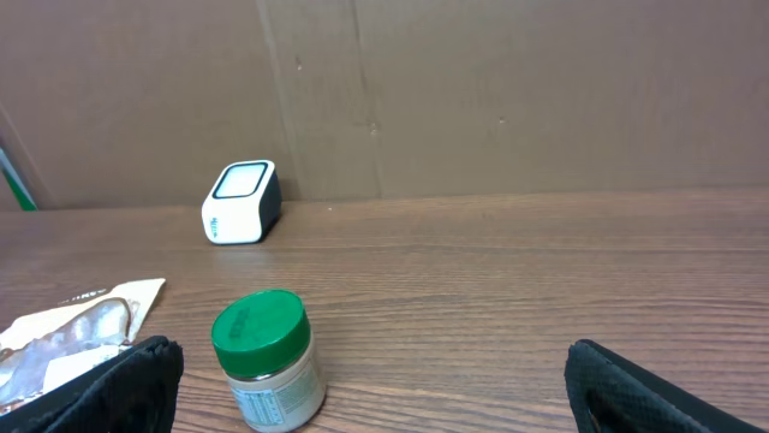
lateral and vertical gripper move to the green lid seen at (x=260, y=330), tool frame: Left 0.083 m and down 0.110 m
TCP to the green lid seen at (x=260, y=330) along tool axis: 0.135 m
